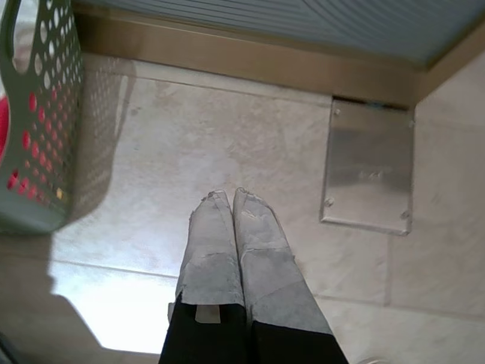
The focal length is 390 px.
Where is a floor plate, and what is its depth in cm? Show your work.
Pixel: (368, 168)
Endpoints: (363, 228), (378, 106)
Size in the image = sqrt((378 - 363)^2 + (228 - 106)^2) = 123 px
Actual size ≈ 23.1 cm
Distance from the camera = focal length * actual size / size in the image = 390 * 23.1 / 123 = 73.2 cm
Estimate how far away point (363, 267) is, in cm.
68.2
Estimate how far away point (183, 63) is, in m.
0.712
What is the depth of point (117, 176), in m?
0.685
